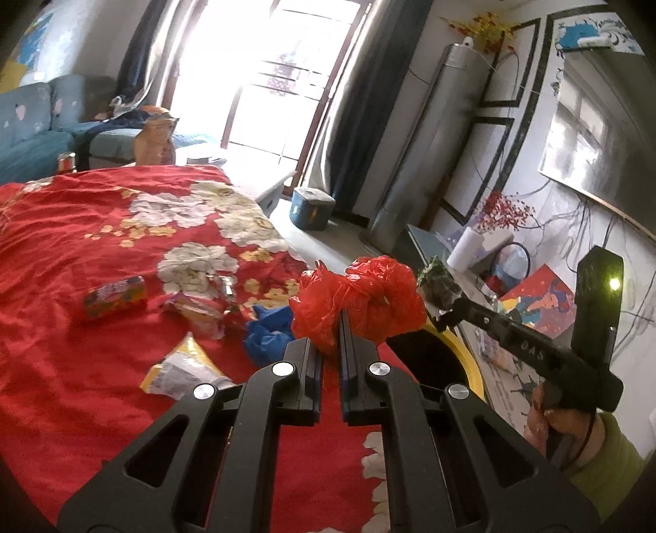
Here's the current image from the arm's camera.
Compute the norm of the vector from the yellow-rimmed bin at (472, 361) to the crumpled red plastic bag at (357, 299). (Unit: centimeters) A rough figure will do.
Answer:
around 44 centimetres
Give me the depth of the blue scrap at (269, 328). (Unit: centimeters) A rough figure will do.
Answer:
around 24 centimetres
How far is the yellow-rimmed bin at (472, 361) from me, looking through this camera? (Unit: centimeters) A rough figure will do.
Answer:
around 42 centimetres
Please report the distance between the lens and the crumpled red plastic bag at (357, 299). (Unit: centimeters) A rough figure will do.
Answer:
around 13 centimetres
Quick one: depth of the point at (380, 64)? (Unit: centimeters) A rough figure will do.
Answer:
around 144 centimetres
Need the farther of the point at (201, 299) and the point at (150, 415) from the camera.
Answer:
the point at (201, 299)
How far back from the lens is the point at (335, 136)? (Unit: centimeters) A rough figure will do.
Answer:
around 173 centimetres
